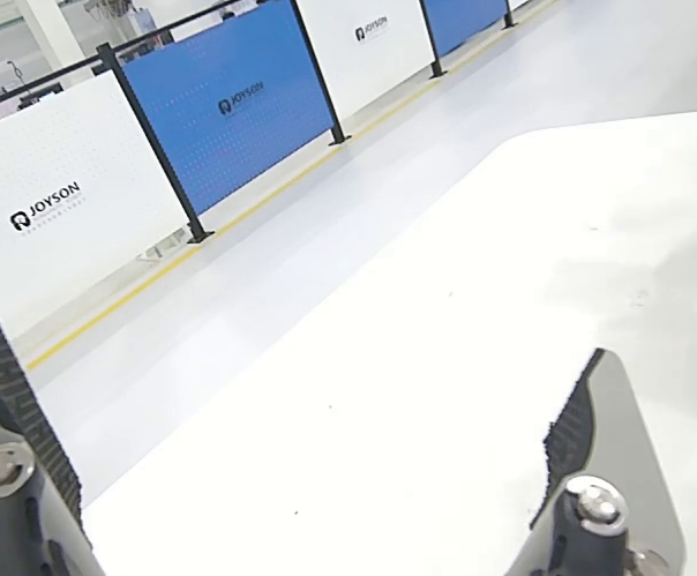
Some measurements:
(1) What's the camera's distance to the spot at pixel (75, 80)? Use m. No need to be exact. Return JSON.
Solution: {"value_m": 2.8}
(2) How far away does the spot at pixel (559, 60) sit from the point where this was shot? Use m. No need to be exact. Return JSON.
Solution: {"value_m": 3.8}
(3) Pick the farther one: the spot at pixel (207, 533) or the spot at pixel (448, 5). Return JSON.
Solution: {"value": "spot at pixel (448, 5)"}
